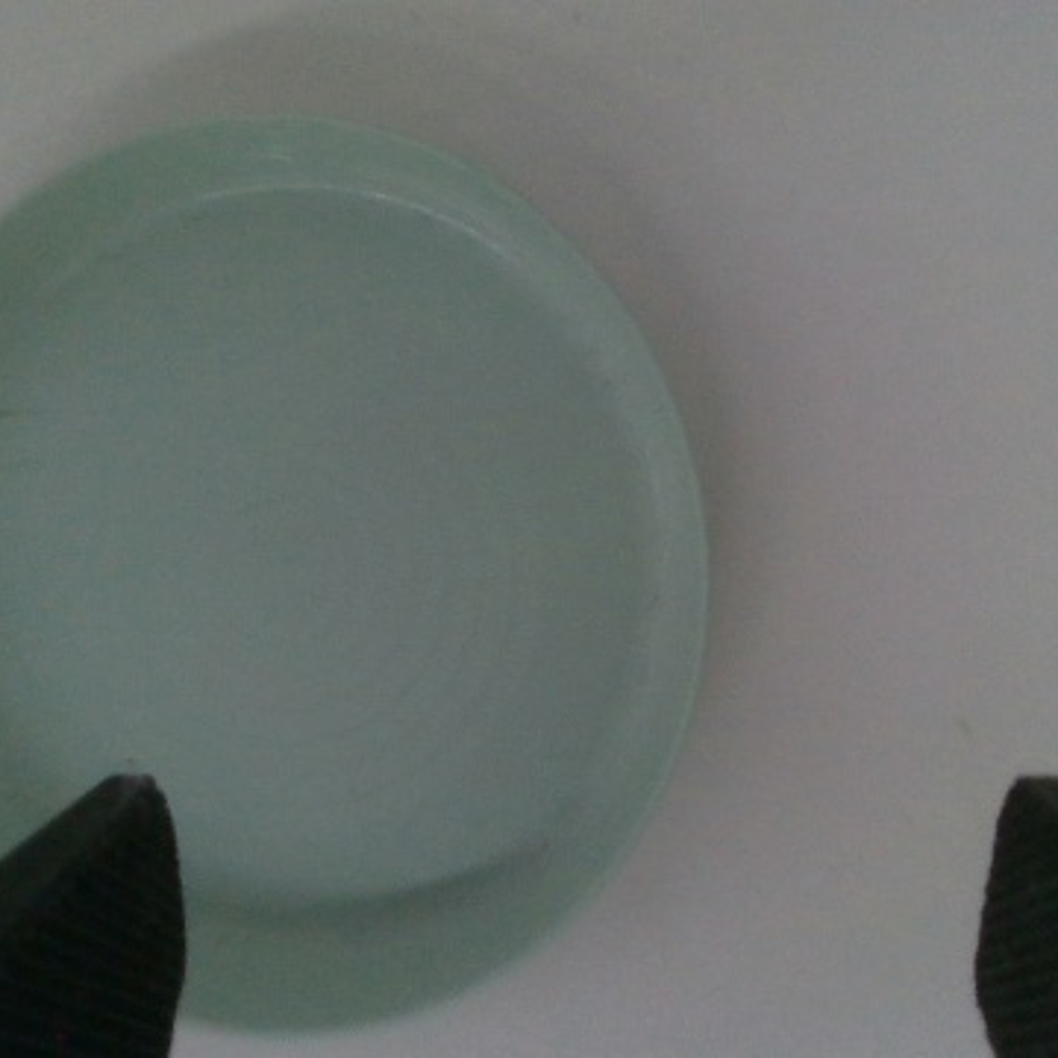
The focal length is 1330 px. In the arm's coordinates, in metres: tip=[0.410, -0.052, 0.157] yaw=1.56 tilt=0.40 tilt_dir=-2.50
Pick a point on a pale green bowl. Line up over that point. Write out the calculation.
Pale green bowl: at (277, 559)
Where the gripper would land: (736, 646)
Offset right in the picture ≈ -0.101 m
Offset up in the picture ≈ 0.016 m
Picture right, in the arm's axes = (cos(yaw), sin(yaw)) = (cos(1.56), sin(1.56)) = (0.011, 1.000)
Picture up, in the arm's axes = (-sin(yaw), cos(yaw)) = (-1.000, 0.011)
Move = offset right · picture right + offset up · picture up = -0.101 · (0.011, 1.000) + 0.016 · (-1.000, 0.011) = (-0.017, -0.101) m
New position = tip + move = (0.410, -0.052) + (-0.017, -0.101) = (0.393, -0.153) m
Distance to move = √((-0.017)² + (-0.101)²) = 0.102 m
Already lined up (within 0.02 m)? 0.102 ≥ 0.02, so no
